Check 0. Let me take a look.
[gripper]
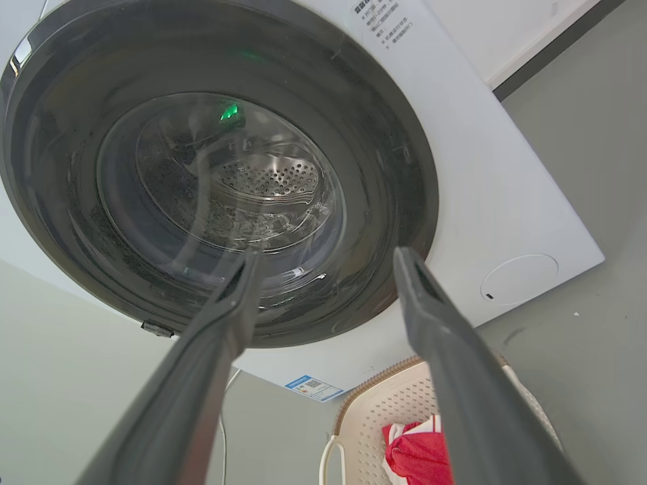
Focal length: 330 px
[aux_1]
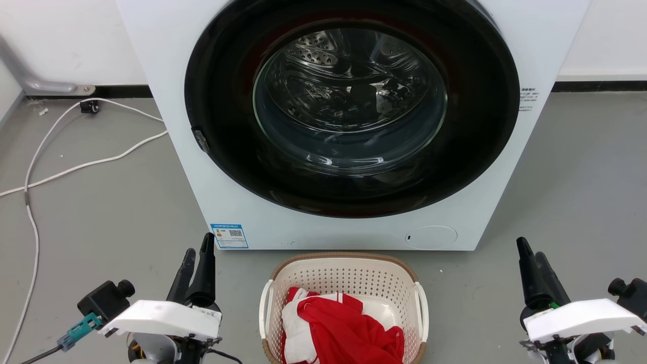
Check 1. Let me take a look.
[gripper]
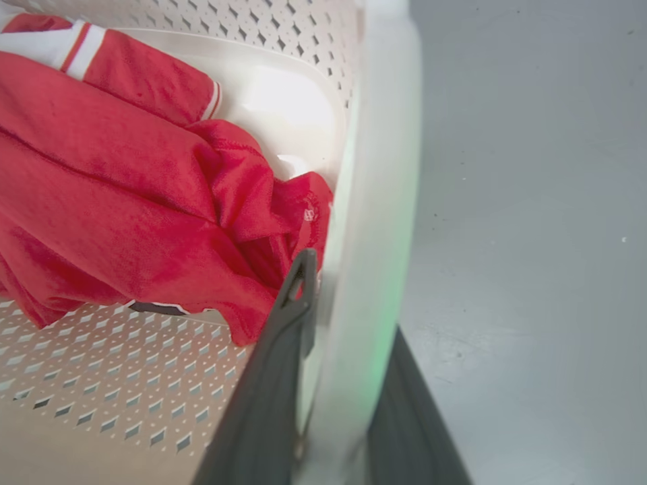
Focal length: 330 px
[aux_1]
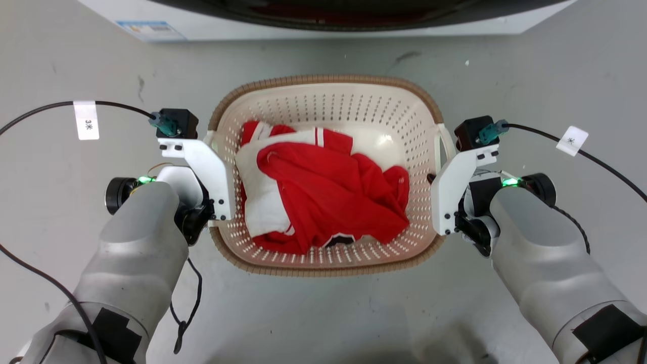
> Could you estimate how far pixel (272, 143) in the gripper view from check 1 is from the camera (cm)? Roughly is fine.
23 cm.
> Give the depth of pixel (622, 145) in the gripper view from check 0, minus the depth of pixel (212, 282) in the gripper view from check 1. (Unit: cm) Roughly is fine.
39 cm.
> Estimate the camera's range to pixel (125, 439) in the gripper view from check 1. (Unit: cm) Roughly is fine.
16 cm.
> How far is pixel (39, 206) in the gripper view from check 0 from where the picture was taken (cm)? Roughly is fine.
39 cm.
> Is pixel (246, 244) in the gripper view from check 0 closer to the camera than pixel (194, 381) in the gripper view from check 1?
No.
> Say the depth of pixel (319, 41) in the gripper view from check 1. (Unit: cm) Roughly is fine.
19 cm.
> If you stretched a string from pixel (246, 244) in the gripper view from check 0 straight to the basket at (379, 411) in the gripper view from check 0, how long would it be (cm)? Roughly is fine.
37 cm.
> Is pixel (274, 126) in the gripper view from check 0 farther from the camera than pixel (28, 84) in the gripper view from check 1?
Yes.
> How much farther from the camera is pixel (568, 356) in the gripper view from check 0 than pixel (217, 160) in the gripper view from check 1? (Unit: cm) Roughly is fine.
29 cm.
